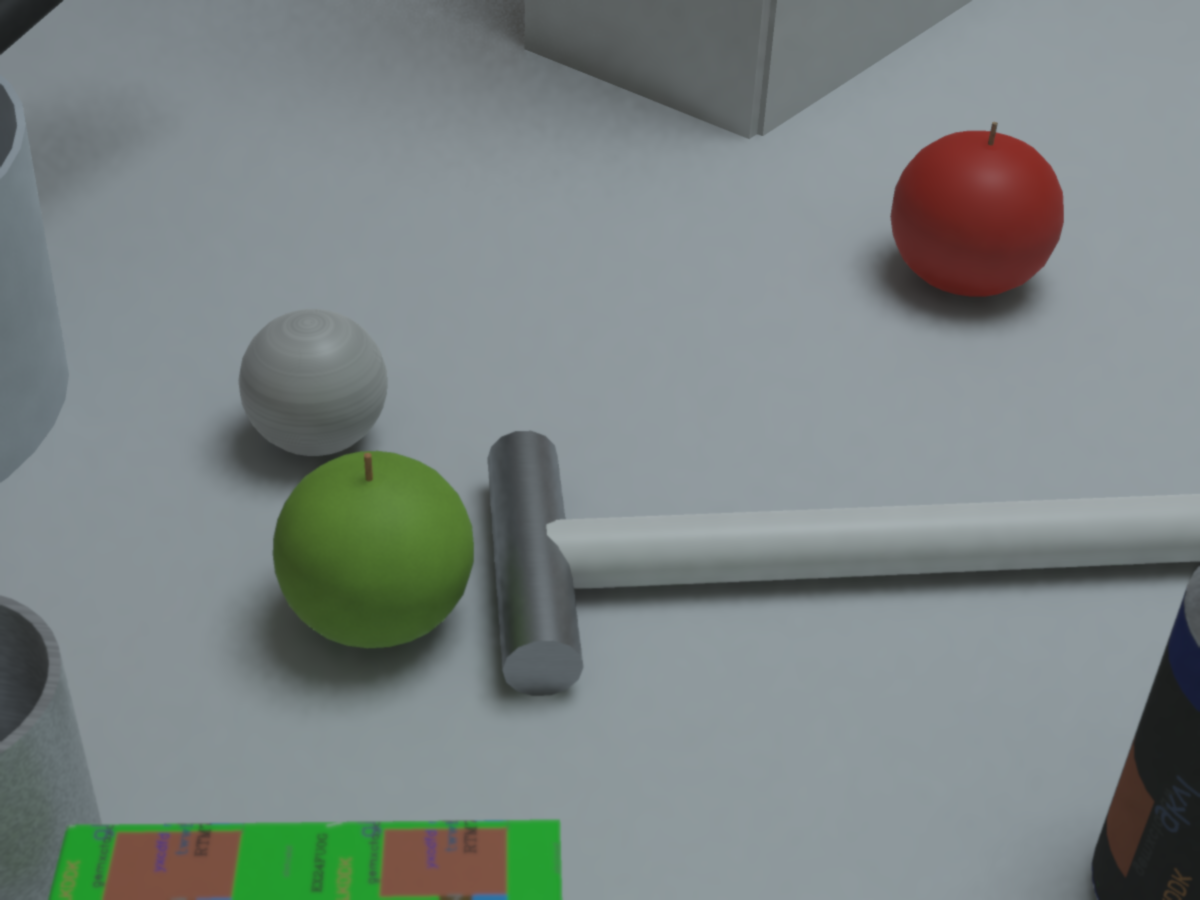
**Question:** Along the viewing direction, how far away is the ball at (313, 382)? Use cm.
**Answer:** About 62.4 centimeters

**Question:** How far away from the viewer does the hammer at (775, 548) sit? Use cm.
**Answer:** About 59.9 centimeters

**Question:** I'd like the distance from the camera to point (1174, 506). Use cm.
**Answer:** About 61.6 centimeters

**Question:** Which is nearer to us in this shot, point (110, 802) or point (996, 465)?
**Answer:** Point (110, 802)

